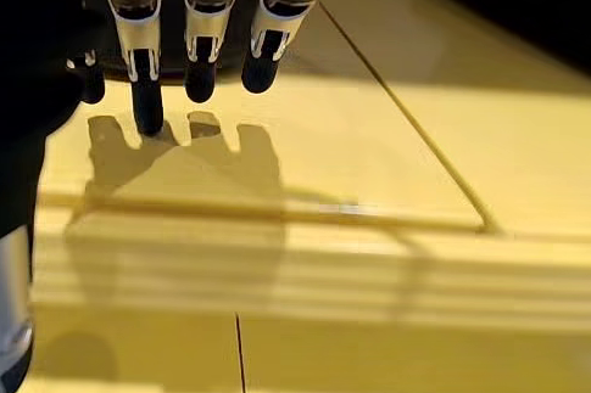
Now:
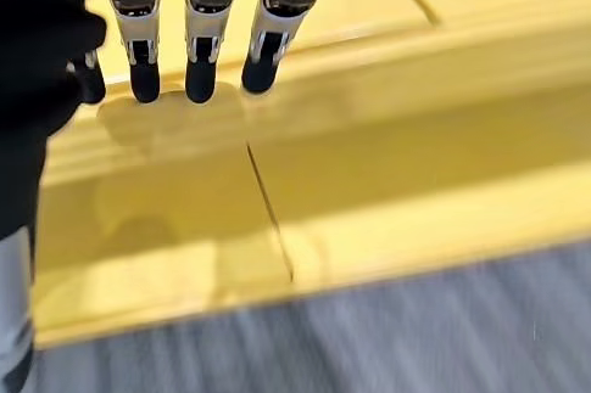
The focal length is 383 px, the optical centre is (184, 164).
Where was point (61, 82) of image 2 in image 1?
on the gripper
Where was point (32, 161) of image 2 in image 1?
on the gripper
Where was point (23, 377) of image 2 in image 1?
on the gripper
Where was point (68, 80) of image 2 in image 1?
on the gripper
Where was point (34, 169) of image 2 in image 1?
on the gripper
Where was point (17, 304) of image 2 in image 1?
on the gripper
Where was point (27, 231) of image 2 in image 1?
on the gripper
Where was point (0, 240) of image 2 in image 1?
on the gripper
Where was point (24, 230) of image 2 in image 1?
on the gripper
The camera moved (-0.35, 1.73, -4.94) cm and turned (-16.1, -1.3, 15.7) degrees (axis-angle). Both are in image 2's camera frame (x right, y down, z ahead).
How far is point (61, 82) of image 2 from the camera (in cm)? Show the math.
Match in image 1: it moves with the camera, so can't triangulate
Depth ~ 6.1 cm
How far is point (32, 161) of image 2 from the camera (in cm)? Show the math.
Match in image 1: it moves with the camera, so can't triangulate
Depth ~ 6.3 cm
